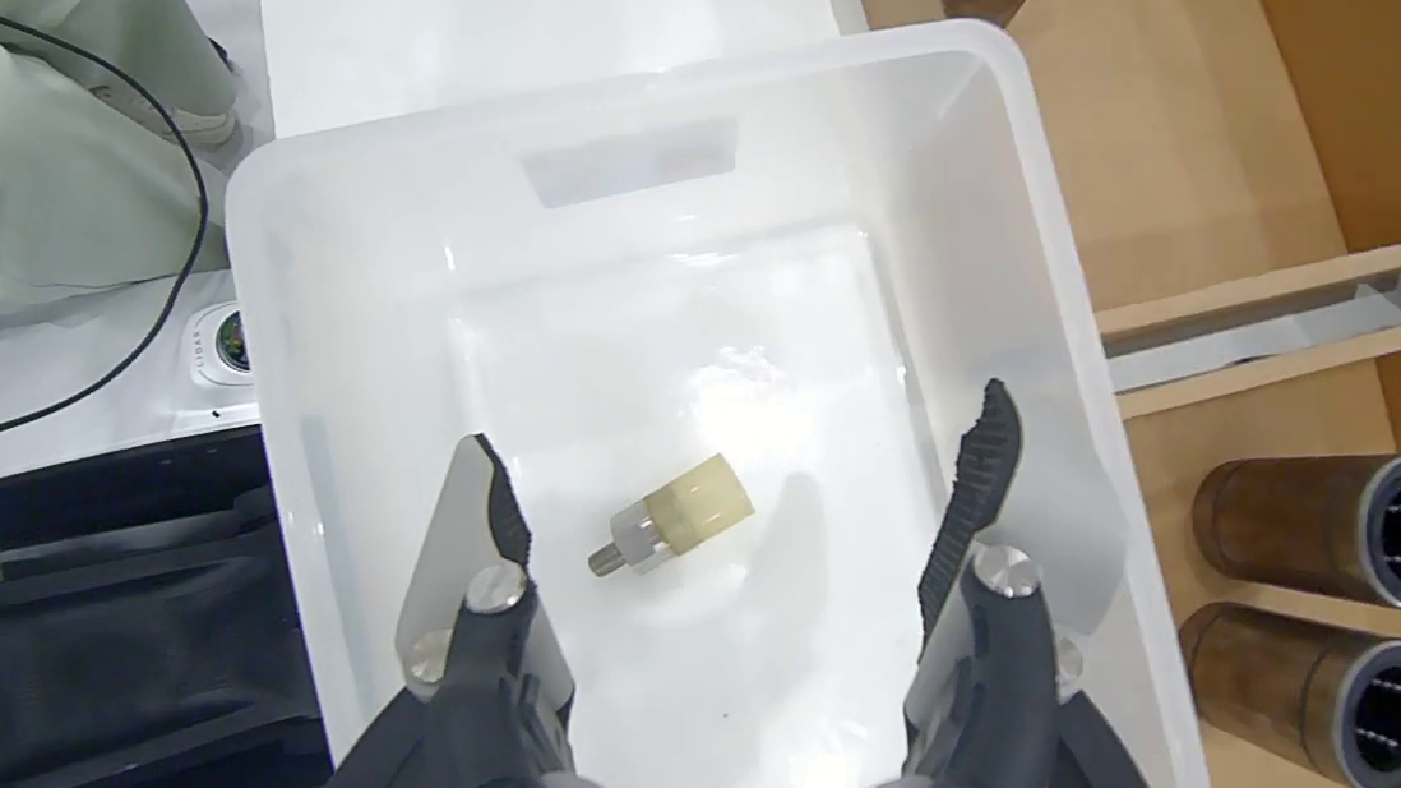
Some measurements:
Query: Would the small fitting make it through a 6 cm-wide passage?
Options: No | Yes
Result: Yes
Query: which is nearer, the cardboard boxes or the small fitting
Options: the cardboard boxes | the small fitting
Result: the small fitting
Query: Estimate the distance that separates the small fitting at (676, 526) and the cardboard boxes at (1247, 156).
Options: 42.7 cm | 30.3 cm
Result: 30.3 cm
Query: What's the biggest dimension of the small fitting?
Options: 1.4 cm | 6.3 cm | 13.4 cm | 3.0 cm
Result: 6.3 cm
